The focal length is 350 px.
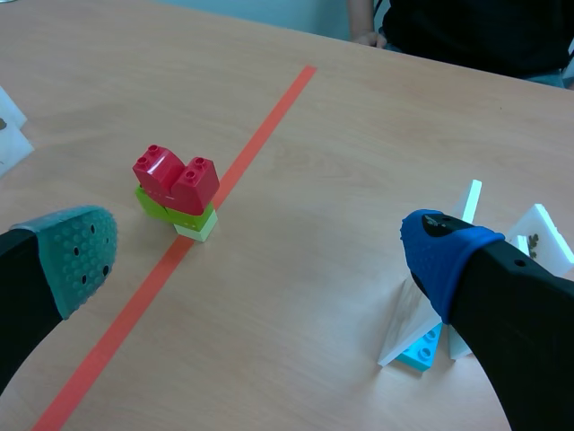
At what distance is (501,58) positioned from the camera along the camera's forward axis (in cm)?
70.6

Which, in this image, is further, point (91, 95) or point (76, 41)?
point (76, 41)

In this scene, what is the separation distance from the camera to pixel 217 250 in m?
0.37

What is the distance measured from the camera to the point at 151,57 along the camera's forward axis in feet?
1.88

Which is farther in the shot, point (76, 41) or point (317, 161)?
point (76, 41)

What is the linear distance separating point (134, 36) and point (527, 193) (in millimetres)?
659

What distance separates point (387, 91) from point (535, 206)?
304 millimetres

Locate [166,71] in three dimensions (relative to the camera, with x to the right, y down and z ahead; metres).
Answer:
(-0.200, -0.225, 0.551)

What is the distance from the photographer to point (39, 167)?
1.435ft

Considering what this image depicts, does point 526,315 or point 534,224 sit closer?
point 526,315

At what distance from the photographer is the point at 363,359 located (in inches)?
12.01

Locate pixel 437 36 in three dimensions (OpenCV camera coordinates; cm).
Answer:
(30.1, -37.0, 72.4)

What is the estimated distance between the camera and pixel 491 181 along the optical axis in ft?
1.38

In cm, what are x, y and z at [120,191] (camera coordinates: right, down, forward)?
(-20.3, -2.6, 41.2)

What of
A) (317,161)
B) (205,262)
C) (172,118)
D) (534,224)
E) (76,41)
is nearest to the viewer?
(534,224)

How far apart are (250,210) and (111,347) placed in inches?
7.43

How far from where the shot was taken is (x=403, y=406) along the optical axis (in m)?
0.28

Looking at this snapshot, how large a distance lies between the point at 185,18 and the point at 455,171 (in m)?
0.55

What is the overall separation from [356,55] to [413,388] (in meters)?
0.49

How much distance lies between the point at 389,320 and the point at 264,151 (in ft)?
0.82

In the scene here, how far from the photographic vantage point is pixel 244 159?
0.44 meters

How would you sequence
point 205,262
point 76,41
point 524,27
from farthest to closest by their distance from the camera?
point 524,27, point 76,41, point 205,262

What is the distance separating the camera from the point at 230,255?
36.3 centimetres
